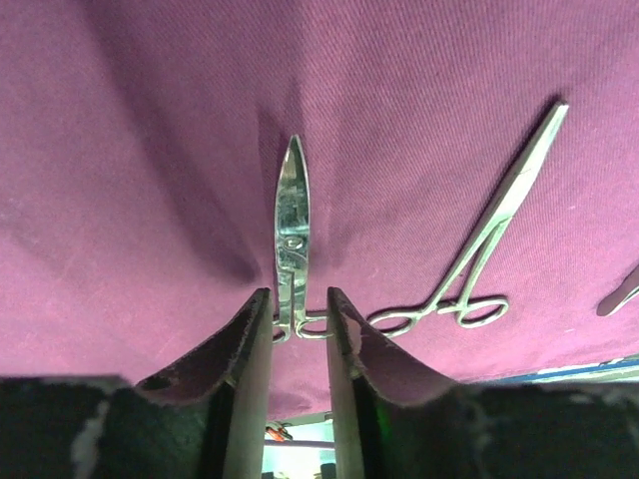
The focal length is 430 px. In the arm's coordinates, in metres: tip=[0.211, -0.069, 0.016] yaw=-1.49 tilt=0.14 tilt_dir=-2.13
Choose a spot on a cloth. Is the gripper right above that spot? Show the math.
Cloth: at (89, 120)
Where the gripper would land: (296, 284)
Error right in the picture ~ -0.040 m
Error up in the picture ~ 0.077 m
Picture right, in the arm's axes = (cos(yaw), sin(yaw)) = (cos(-1.49), sin(-1.49)) = (0.081, -0.997)
Picture up, in the arm's axes = (-sin(yaw), cos(yaw)) = (0.997, 0.081)
Move = error right * picture right + error up * picture up = -0.040 * (0.081, -0.997) + 0.077 * (0.997, 0.081) = (0.074, 0.046) m
Goal = tip + move = (0.211, -0.069) + (0.074, 0.046) = (0.285, -0.023) m
Distance to move = sqrt(0.074**2 + 0.046**2) = 0.087 m
Lined up (within 0.02 m)? 0.087 >= 0.02, so no
